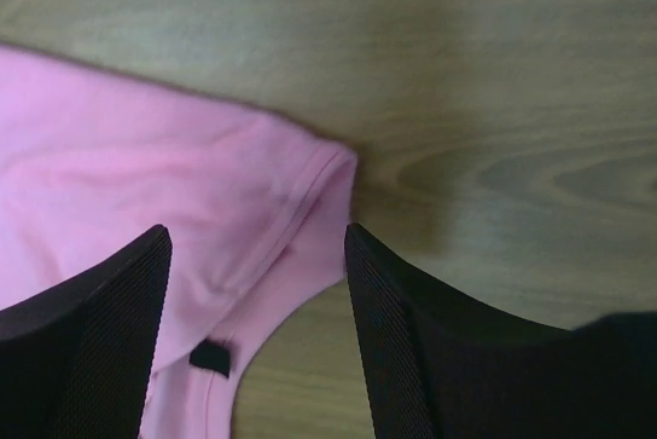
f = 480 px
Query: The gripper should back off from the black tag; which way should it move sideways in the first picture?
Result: Right.
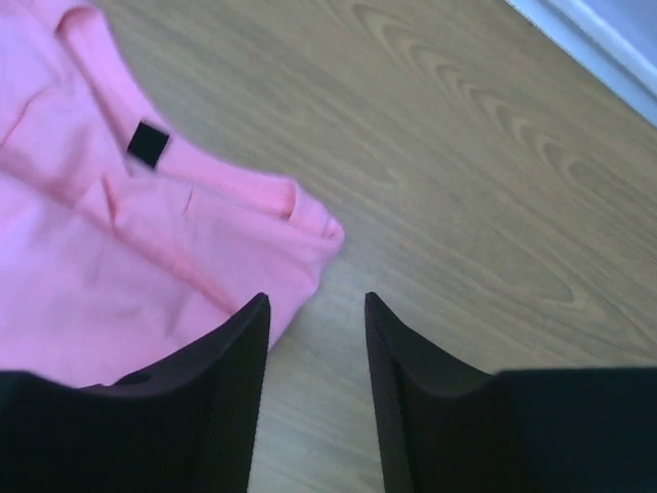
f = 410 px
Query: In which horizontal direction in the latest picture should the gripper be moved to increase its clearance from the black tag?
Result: Right.
